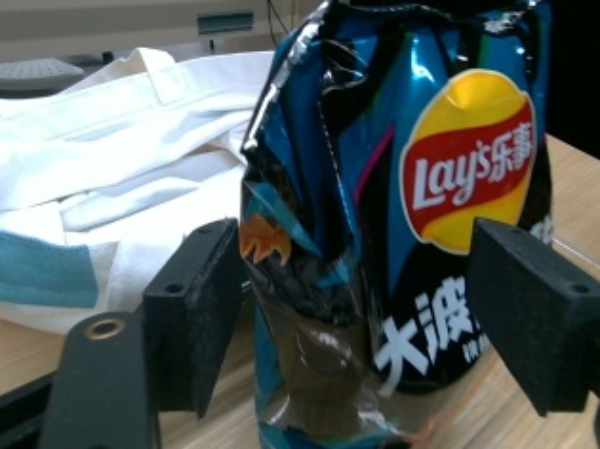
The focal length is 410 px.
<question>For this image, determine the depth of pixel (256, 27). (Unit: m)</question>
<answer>1.517 m</answer>
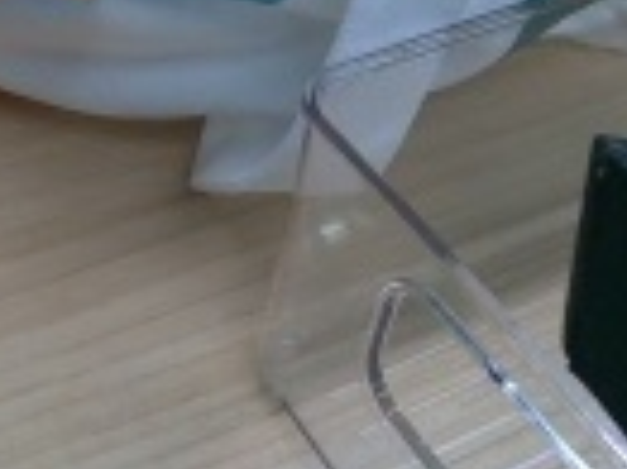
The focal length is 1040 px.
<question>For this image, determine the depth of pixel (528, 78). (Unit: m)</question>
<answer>0.314 m</answer>
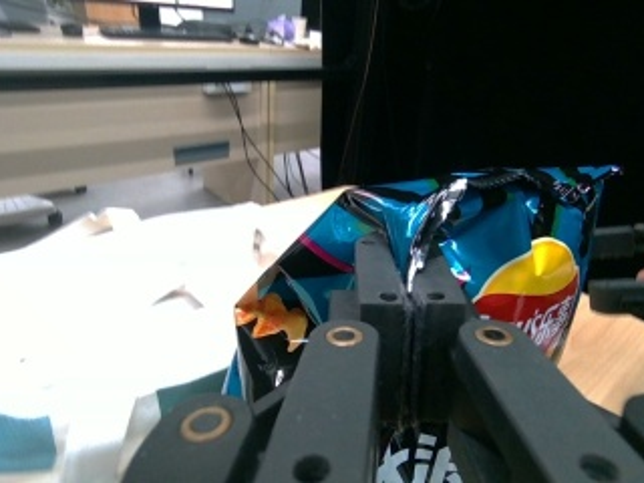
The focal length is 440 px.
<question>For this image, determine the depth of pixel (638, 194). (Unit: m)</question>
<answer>1.062 m</answer>
